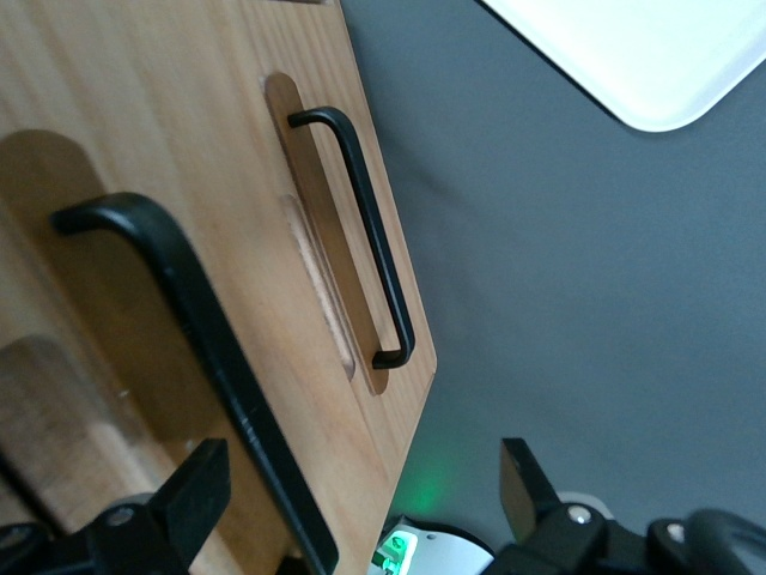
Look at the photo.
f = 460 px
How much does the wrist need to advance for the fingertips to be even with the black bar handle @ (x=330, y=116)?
about 0.103 meters
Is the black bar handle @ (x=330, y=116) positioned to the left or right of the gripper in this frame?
left
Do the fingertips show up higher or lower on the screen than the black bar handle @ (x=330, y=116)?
lower
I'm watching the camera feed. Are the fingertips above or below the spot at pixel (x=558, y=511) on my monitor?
above
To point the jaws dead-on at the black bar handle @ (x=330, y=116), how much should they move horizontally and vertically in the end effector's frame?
left by 0.021 meters, then up by 0.131 meters
